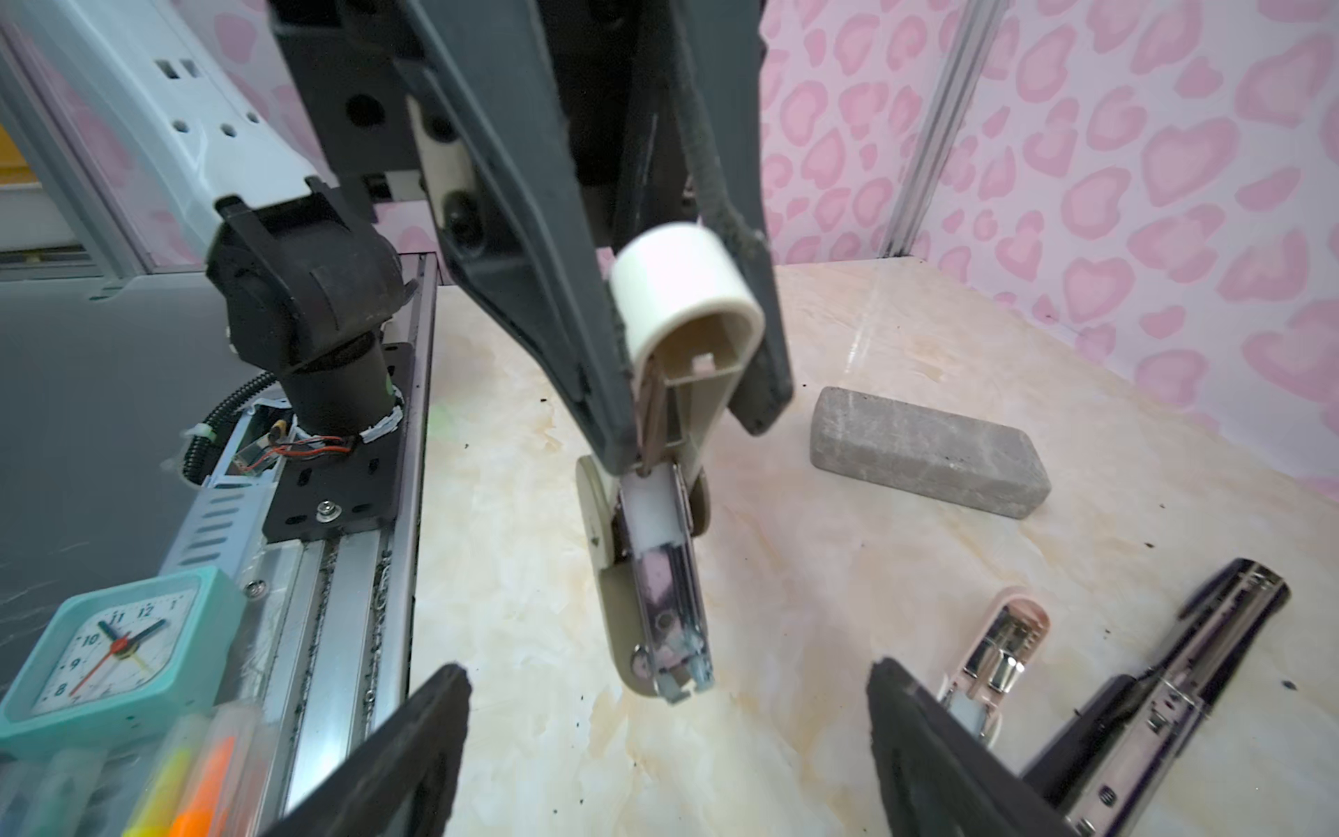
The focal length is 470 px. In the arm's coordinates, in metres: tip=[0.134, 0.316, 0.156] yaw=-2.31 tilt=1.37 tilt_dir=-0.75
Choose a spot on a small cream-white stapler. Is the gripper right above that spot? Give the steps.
Small cream-white stapler: at (663, 572)
Where the gripper would land: below the picture
Gap right in the picture: about 0.001 m
Gap up in the picture: about 0.023 m
Picture right, in the arm's axes = (cos(yaw), sin(yaw)) = (cos(-2.31), sin(-2.31)) = (-0.674, -0.739)
Picture up, in the arm's axes = (-sin(yaw), cos(yaw)) = (0.739, -0.674)
Move = gap right * picture right + gap up * picture up = 0.001 * (-0.674, -0.739) + 0.023 * (0.739, -0.674) = (0.016, -0.016) m
Target = tip + move = (0.134, 0.316) + (0.016, -0.016) = (0.150, 0.300) m
Distance to move = sqrt(0.016^2 + (-0.016)^2) = 0.023 m
Lined up (within 0.02 m)? 0.023 >= 0.02, so no
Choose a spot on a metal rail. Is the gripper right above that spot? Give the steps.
Metal rail: at (339, 595)
Where the gripper would land: below the picture
Gap right in the picture: about -0.173 m
Gap up in the picture: about 0.110 m
Picture right, in the arm's axes = (cos(yaw), sin(yaw)) = (cos(-2.31), sin(-2.31)) = (-0.674, -0.739)
Picture up, in the arm's axes = (-sin(yaw), cos(yaw)) = (0.739, -0.674)
Move = gap right * picture right + gap up * picture up = -0.173 * (-0.674, -0.739) + 0.110 * (0.739, -0.674) = (0.198, 0.054) m
Target = tip + move = (0.134, 0.316) + (0.198, 0.054) = (0.332, 0.370) m
Distance to move = sqrt(0.198^2 + 0.054^2) = 0.205 m
Lined up (within 0.02 m)? 0.205 >= 0.02, so no
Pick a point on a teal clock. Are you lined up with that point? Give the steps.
Teal clock: at (108, 651)
Where the gripper would land: below the picture
Gap right in the picture: about -0.236 m
Gap up in the picture: about 0.062 m
Picture right, in the arm's axes = (cos(yaw), sin(yaw)) = (cos(-2.31), sin(-2.31)) = (-0.674, -0.739)
Picture up, in the arm's axes = (-sin(yaw), cos(yaw)) = (0.739, -0.674)
Move = gap right * picture right + gap up * picture up = -0.236 * (-0.674, -0.739) + 0.062 * (0.739, -0.674) = (0.205, 0.133) m
Target = tip + move = (0.134, 0.316) + (0.205, 0.133) = (0.339, 0.449) m
Distance to move = sqrt(0.205^2 + 0.133^2) = 0.244 m
Lined up (within 0.02 m)? 0.244 >= 0.02, so no
